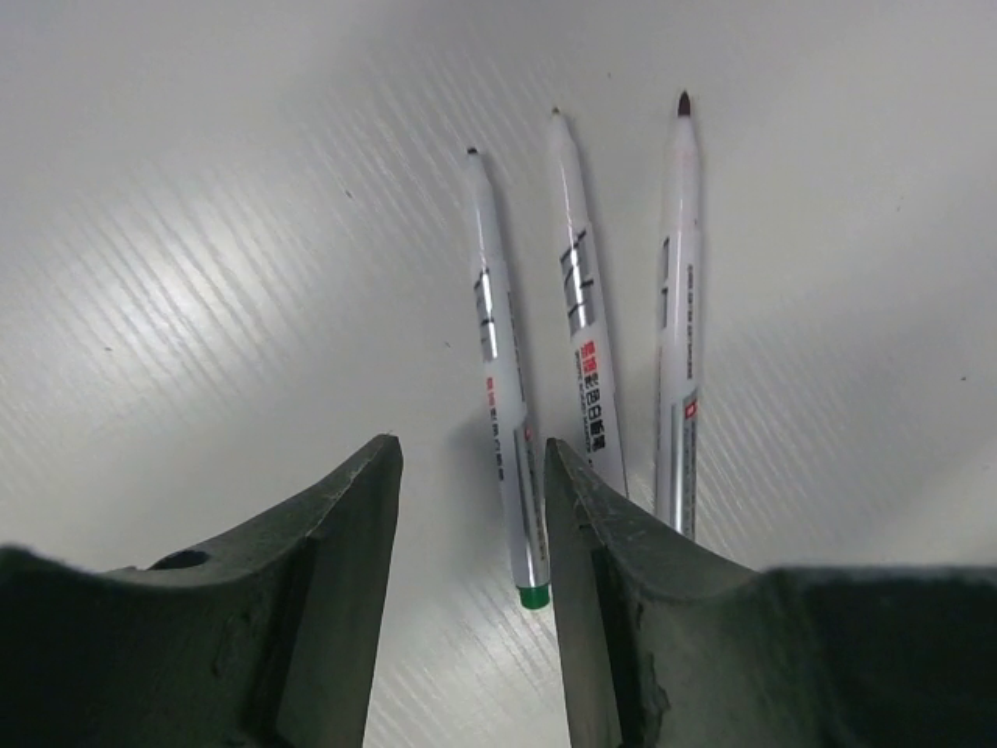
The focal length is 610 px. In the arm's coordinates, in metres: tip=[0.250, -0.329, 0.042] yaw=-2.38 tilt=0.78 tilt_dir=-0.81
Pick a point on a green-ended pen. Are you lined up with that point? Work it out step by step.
Green-ended pen: at (502, 391)
Spot straight below the gripper: (502, 439)
Offset right in the picture ≈ 0.000 m
Offset up in the picture ≈ 0.013 m
Picture right, in the arm's axes = (cos(yaw), sin(yaw)) = (cos(-2.38), sin(-2.38)) = (-0.724, -0.690)
Picture up, in the arm's axes = (-sin(yaw), cos(yaw)) = (0.690, -0.724)
Move = offset right × picture right + offset up × picture up = 0.000 × (-0.724, -0.690) + 0.013 × (0.690, -0.724) = (0.009, -0.009) m
New position = tip + move = (0.250, -0.329) + (0.009, -0.009) = (0.259, -0.338) m
Distance to move = √(0.009² + (-0.009)²) = 0.013 m
Lined up (within 0.02 m)? 0.013 < 0.02, so yes
